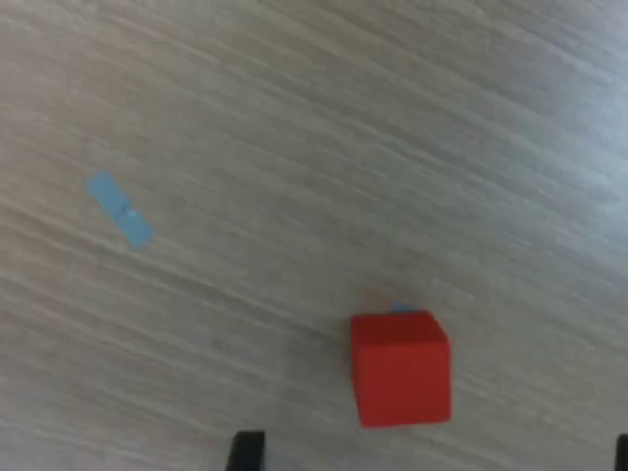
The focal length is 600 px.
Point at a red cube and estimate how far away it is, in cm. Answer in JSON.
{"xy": [399, 350], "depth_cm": 16.5}
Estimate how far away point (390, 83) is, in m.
0.173
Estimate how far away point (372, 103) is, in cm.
17.4
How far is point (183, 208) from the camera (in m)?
0.178
